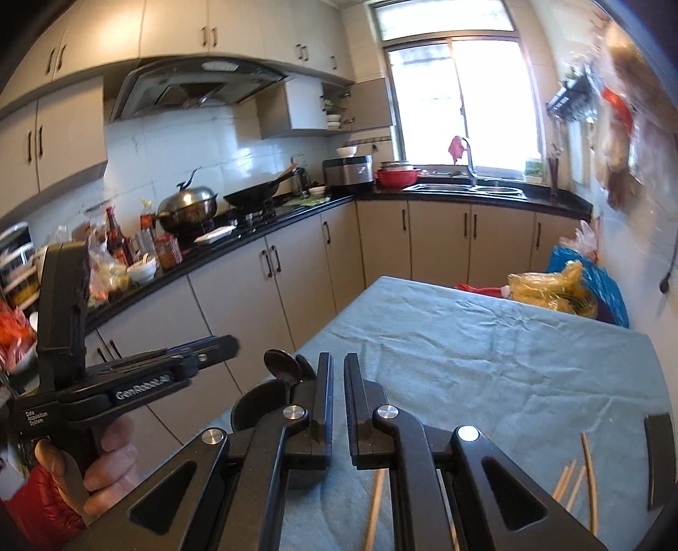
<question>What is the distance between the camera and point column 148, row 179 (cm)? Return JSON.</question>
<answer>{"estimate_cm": 100}</answer>
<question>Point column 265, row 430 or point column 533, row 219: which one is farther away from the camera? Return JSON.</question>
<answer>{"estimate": "point column 533, row 219"}</answer>
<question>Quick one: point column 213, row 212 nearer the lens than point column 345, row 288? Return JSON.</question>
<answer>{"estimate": true}</answer>
